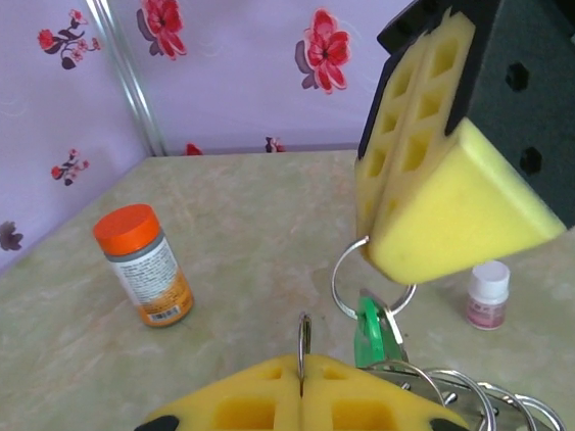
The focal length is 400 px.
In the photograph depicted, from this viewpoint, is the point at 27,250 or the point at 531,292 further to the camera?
the point at 27,250

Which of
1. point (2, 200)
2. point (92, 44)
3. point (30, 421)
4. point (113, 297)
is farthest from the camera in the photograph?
point (92, 44)

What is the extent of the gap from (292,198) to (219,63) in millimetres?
296

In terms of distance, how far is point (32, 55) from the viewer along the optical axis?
0.582 m

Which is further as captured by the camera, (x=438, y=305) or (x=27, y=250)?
(x=27, y=250)

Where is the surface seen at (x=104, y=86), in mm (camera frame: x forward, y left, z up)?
(699, 315, 222)

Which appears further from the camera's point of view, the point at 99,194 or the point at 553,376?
the point at 99,194

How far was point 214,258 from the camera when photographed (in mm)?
456

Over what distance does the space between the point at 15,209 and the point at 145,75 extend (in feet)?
1.055

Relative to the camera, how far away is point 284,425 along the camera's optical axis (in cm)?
6.2

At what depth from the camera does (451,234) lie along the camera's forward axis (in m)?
0.090

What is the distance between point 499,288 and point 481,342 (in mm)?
47

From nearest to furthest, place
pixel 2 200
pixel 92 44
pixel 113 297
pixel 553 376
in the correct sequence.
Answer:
pixel 553 376
pixel 113 297
pixel 2 200
pixel 92 44

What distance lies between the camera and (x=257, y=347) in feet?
1.111

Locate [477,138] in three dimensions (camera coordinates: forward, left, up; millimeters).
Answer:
(80, -38, 15)

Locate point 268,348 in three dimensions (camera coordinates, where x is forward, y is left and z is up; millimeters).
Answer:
(335, 16, -112)

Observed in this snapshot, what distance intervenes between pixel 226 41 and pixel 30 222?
1.318 feet

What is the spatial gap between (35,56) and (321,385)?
684mm

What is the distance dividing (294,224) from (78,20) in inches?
19.57

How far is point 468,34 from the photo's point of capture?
8.8 cm

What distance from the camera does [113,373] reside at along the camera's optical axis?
0.346m

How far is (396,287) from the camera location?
1.194ft

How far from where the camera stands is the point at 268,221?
1.639 feet
